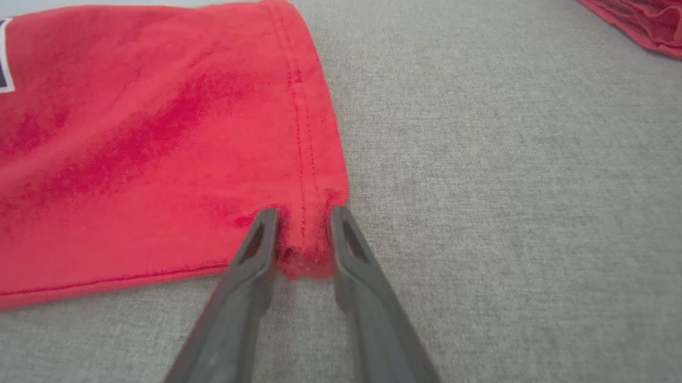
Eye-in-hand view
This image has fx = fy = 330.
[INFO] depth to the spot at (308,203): 12.2 centimeters
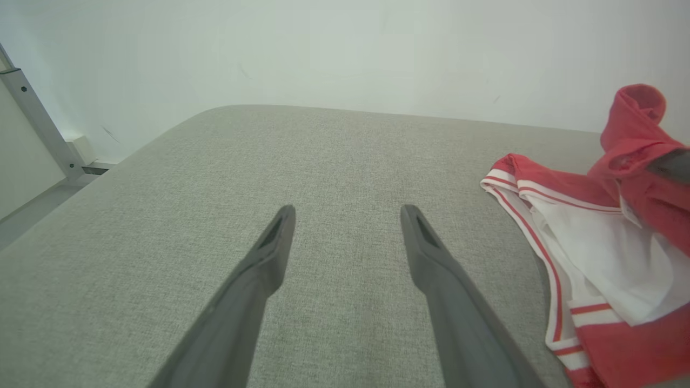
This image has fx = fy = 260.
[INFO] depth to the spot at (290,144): 33.7 centimeters
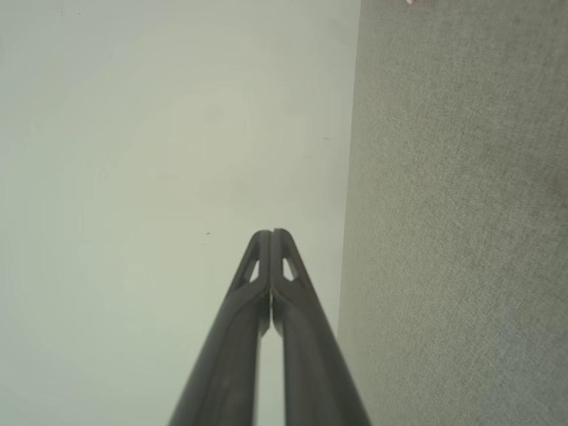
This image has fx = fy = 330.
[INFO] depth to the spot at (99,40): 46.7 centimeters
